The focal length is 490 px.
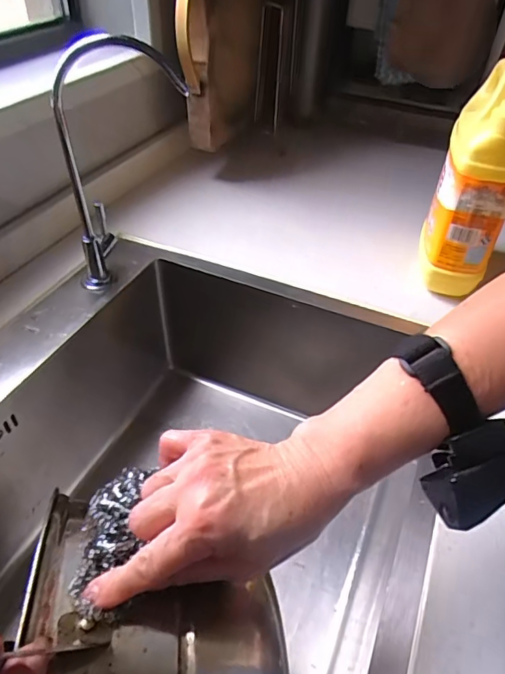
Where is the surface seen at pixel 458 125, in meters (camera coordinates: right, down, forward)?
(0.229, -0.236, 0.550)

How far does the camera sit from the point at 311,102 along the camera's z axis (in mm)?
970

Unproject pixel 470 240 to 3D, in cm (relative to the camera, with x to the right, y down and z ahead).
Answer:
(23.3, -10.3, 52.8)

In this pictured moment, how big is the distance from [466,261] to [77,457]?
1.732ft

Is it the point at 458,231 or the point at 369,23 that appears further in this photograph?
the point at 369,23

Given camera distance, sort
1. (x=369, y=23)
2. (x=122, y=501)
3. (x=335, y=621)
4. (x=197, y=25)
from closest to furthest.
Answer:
(x=122, y=501) < (x=335, y=621) < (x=197, y=25) < (x=369, y=23)

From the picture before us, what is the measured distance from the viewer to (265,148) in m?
0.913

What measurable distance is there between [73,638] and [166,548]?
62 mm

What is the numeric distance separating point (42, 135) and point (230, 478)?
512mm

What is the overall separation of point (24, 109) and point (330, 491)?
0.548 meters

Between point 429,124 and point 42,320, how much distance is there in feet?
2.688

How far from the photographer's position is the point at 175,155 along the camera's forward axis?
776 millimetres

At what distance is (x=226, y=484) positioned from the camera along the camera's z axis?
0.252 meters

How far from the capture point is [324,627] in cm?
48.8

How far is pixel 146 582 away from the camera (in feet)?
0.805

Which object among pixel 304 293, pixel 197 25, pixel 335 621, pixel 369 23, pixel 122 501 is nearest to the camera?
pixel 122 501

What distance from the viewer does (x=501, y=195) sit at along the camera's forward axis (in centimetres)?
49.6

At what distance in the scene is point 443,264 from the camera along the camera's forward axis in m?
0.551

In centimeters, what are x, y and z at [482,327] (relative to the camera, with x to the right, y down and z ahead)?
(13.1, -0.6, 28.2)

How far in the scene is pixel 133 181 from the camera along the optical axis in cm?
81.3

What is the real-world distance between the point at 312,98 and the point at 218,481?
0.903 m

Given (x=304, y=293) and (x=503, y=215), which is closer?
(x=503, y=215)

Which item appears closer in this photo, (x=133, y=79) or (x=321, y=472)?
(x=321, y=472)
